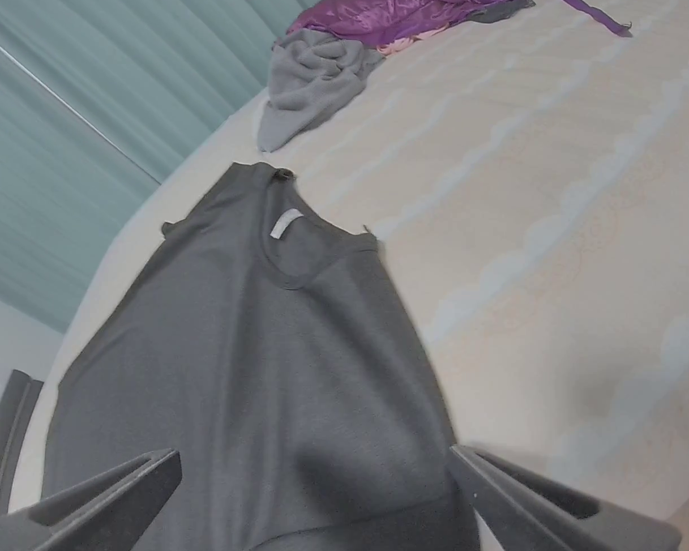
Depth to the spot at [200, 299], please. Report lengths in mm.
262
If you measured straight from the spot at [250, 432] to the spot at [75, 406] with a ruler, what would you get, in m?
0.415
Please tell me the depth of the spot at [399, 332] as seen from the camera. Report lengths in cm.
13.4
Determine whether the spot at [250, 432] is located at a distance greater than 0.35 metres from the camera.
no
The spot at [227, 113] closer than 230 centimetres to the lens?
yes
